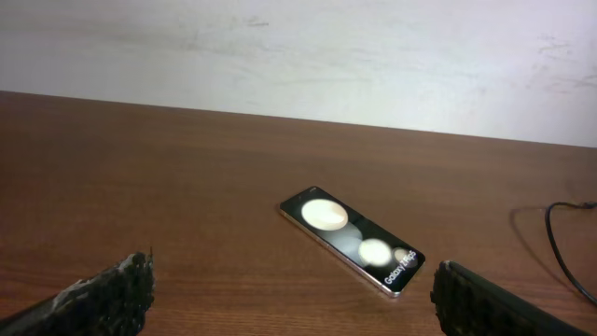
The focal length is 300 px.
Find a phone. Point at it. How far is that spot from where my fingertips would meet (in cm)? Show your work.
Where the fingertips would meet: at (296, 275), depth ≈ 9.5 cm
Phone: at (376, 253), depth ≈ 32.9 cm
Ahead = object depth - fingertip depth = 32.9 - 9.5 = 23.4 cm
Right of the fingertips ≈ 8.5 cm
Down from the fingertips ≈ 5.8 cm
Straight-line distance = √(ahead² + right² + down²) = √(23.4² + 8.5² + 5.8²) = 25.6 cm
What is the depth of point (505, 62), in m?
0.576
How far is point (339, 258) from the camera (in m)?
0.325
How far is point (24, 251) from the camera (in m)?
0.286
